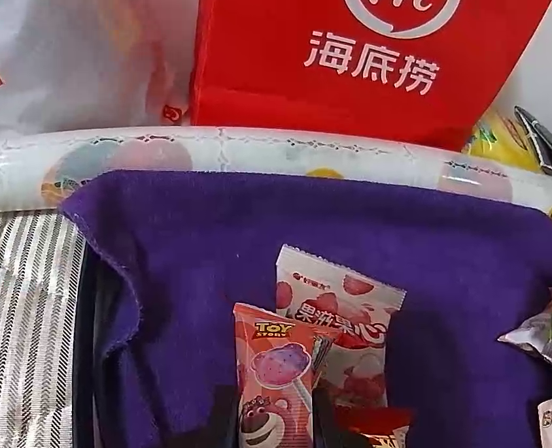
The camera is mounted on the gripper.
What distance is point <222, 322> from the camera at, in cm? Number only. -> 18.3
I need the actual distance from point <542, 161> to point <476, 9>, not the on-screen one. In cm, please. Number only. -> 23.9
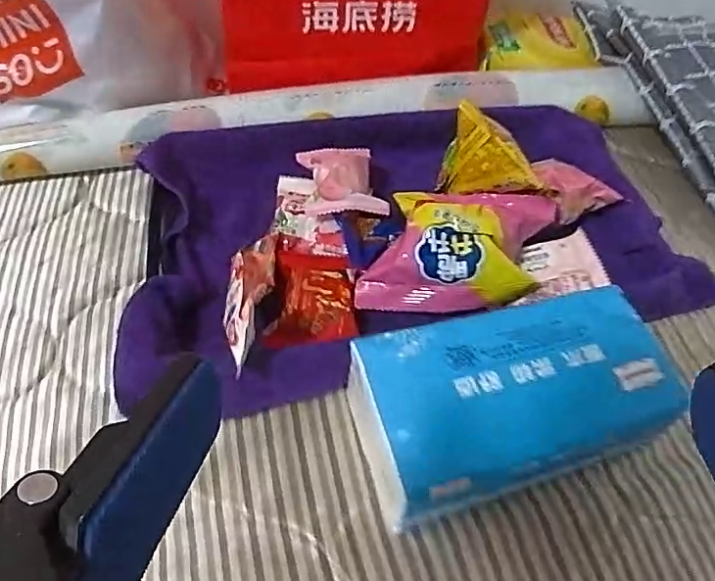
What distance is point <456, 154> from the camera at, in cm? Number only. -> 38.8
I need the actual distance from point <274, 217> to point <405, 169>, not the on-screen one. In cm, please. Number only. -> 11.0
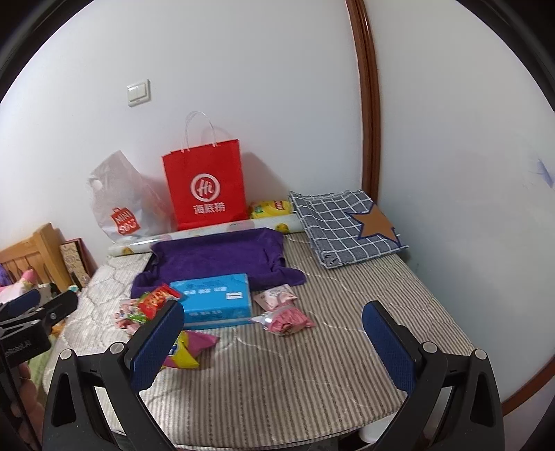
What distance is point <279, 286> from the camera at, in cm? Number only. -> 43.4
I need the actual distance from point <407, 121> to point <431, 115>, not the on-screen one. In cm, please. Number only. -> 10.7
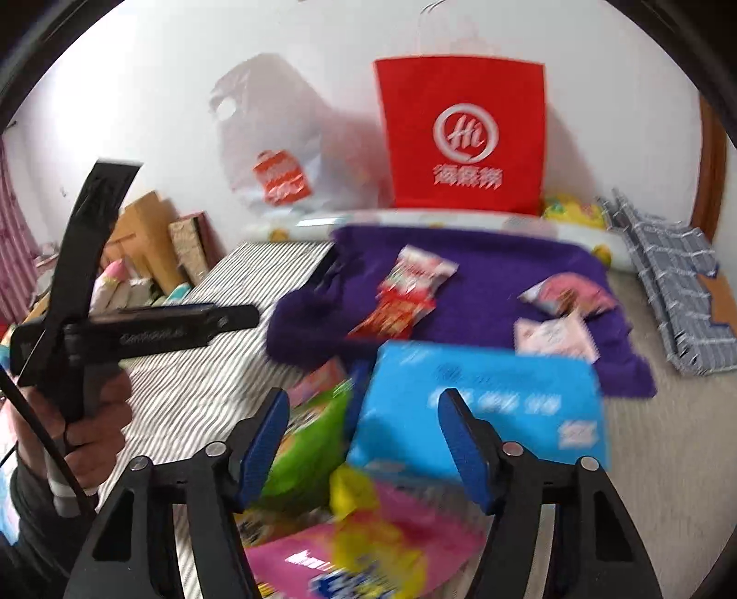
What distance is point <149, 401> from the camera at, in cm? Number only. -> 25.0
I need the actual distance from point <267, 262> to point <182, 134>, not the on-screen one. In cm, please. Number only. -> 53.3
